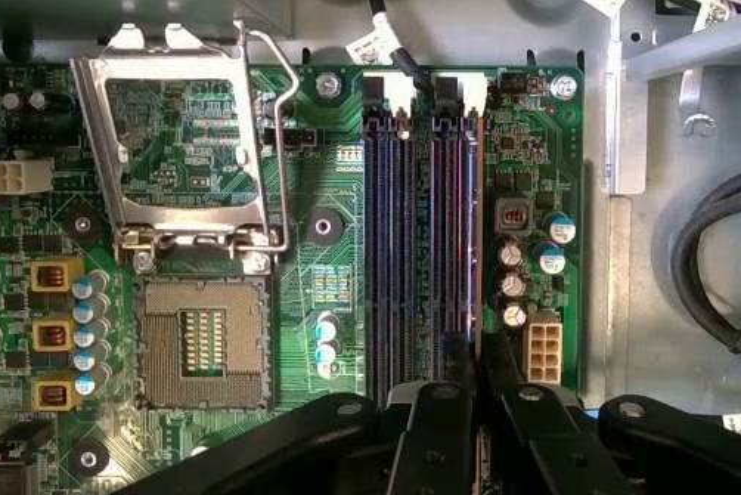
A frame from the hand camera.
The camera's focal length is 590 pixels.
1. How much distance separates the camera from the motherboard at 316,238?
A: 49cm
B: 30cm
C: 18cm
C
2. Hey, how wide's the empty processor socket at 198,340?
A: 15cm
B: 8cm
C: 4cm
C
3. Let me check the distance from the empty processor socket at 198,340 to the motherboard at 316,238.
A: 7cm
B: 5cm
B
